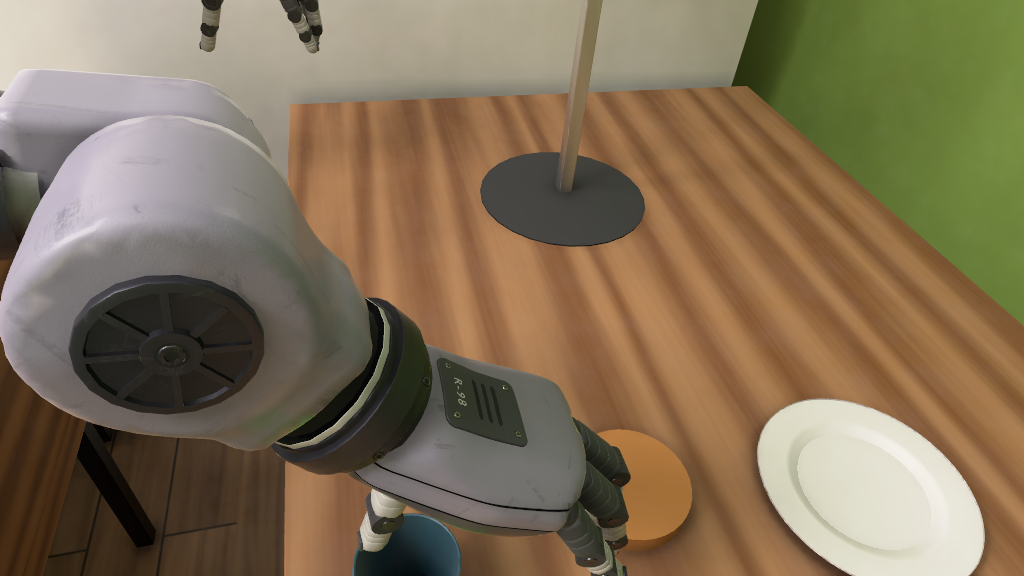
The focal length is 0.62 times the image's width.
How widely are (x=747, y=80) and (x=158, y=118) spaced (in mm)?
1394

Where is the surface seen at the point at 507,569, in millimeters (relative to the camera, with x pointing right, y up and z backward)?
(-3, -209, -476)

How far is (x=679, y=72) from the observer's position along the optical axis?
1.17m

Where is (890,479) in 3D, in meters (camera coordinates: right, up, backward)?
(0.327, -0.165, -0.554)

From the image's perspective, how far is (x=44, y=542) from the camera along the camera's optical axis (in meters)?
0.74

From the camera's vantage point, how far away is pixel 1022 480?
0.57 meters

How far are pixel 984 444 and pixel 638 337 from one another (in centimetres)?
32.9

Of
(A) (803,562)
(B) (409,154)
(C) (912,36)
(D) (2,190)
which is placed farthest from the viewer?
(C) (912,36)

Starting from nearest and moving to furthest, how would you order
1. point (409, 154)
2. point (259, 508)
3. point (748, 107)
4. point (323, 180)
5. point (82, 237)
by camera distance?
point (82, 237) < point (323, 180) < point (409, 154) < point (748, 107) < point (259, 508)

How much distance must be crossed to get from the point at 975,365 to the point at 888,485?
22.4 cm

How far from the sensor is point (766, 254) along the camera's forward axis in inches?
31.14

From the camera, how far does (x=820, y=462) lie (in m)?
0.56

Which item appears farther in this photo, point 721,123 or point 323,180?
point 721,123

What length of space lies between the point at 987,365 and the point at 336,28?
37.44 inches

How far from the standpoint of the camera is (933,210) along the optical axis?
0.97 meters

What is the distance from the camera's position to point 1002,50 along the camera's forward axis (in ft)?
2.78

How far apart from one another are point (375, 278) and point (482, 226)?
157 mm

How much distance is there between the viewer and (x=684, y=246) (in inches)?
31.13

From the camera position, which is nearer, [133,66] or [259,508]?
[133,66]

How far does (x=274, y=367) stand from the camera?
0.592 feet

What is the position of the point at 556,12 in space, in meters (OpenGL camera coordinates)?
(0.072, 0.447, -1.041)

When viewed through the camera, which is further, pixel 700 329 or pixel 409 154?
pixel 409 154

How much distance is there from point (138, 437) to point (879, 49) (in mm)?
1609
